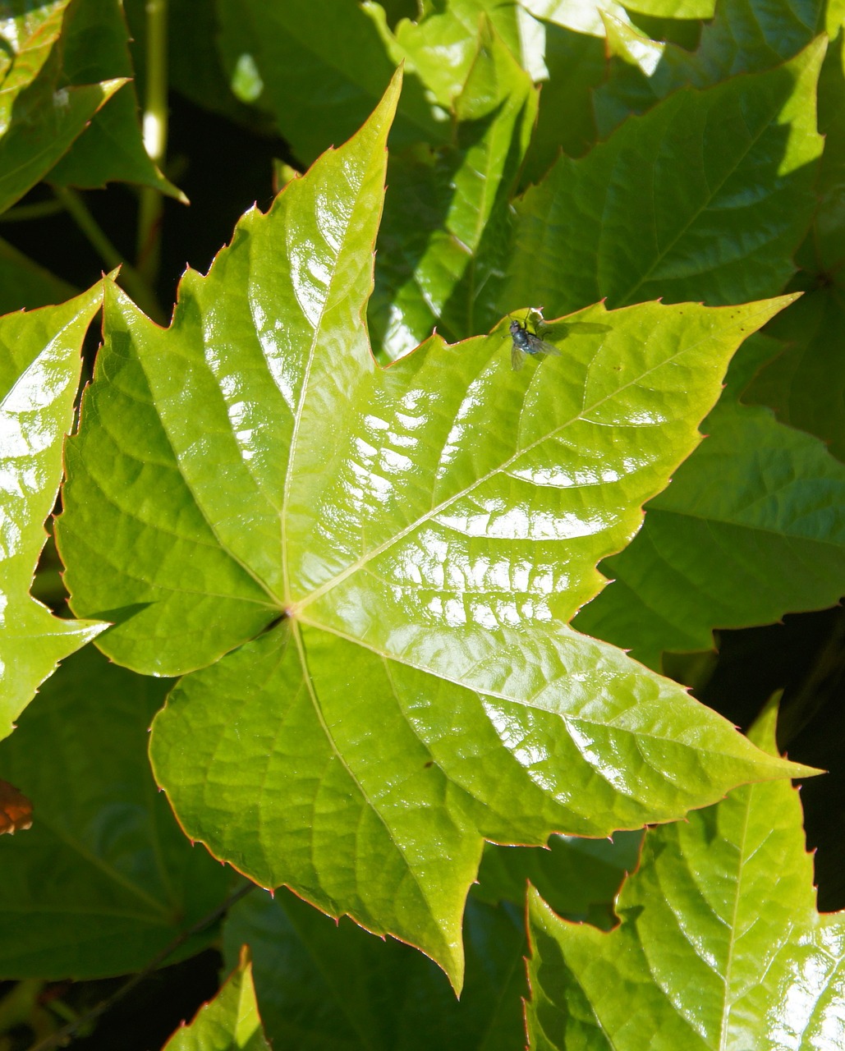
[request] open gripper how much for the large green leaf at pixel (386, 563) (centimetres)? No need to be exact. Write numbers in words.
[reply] Twelve centimetres
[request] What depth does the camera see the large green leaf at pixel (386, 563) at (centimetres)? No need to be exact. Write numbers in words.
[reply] Twenty-one centimetres
